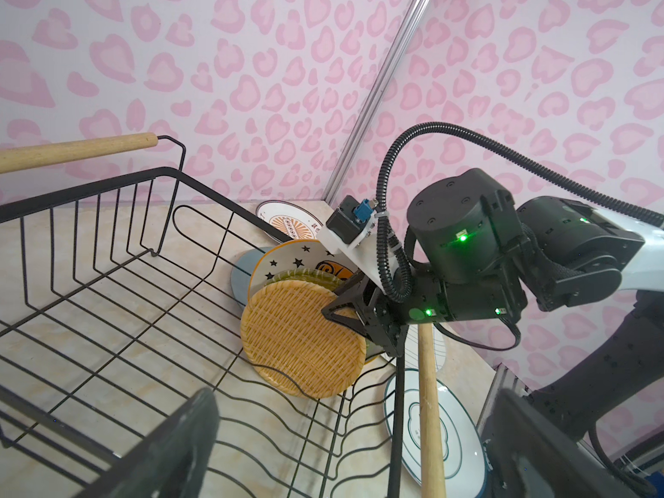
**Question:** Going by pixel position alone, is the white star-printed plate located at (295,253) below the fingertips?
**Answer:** no

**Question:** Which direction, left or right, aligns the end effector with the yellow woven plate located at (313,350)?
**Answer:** left

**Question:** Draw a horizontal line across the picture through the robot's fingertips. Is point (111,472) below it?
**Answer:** yes

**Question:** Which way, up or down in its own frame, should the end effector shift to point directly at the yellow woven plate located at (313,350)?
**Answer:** down

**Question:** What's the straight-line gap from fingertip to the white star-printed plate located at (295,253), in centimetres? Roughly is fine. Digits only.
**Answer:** 32

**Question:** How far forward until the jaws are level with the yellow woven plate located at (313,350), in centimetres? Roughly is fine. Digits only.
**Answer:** 25

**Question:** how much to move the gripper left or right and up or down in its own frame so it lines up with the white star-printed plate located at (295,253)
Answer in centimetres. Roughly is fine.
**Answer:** 7 left / 11 down

